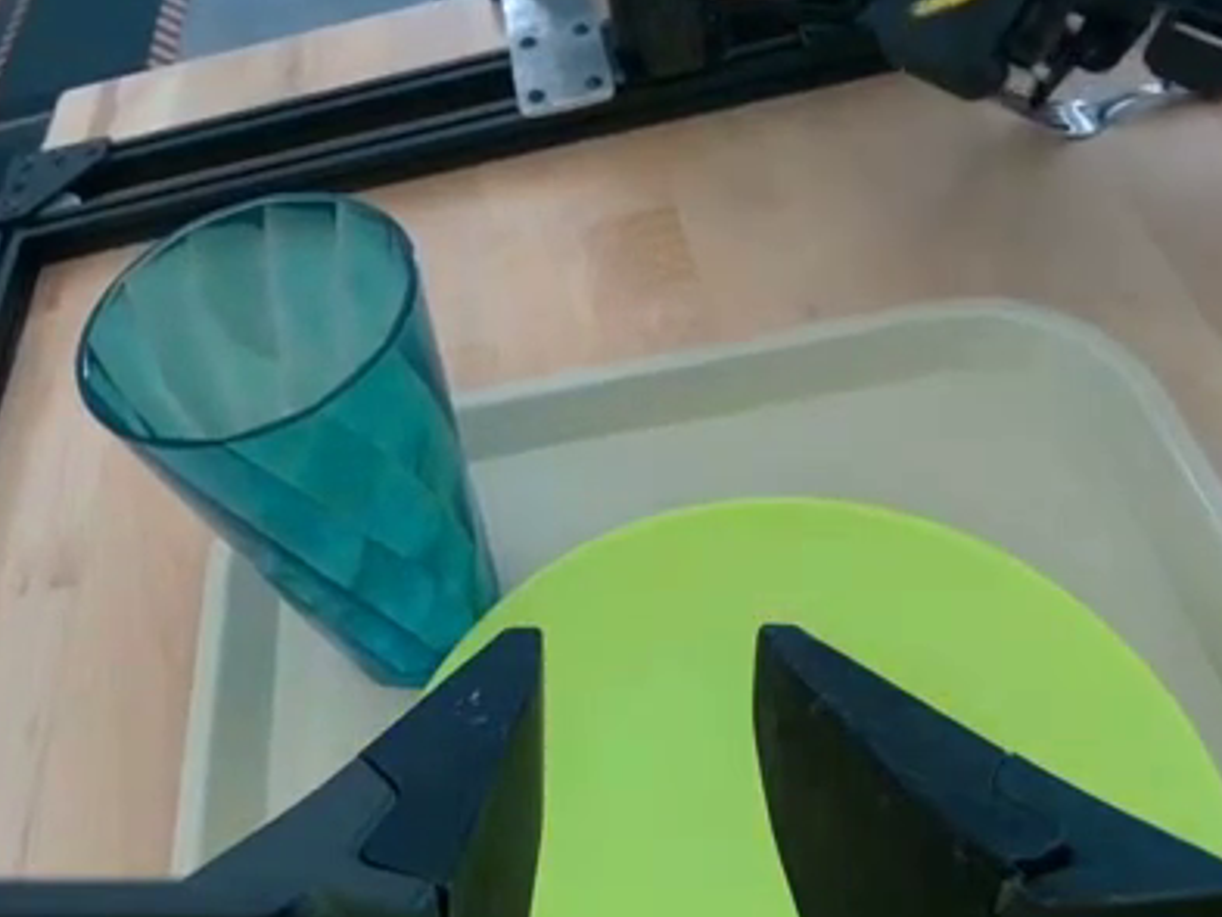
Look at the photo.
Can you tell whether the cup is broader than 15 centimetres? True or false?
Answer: false
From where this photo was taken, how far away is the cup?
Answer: 29.9 centimetres
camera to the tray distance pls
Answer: 38.1 centimetres
